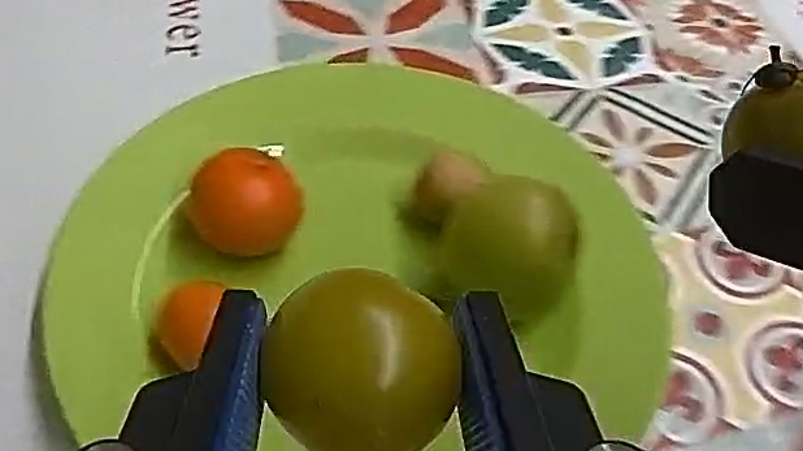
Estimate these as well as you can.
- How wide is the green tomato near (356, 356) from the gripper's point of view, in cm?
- 3.0 centimeters or so.
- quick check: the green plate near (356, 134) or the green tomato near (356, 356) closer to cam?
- The green tomato sits closer.
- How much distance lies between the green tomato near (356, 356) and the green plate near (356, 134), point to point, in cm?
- roughly 22.3 centimeters
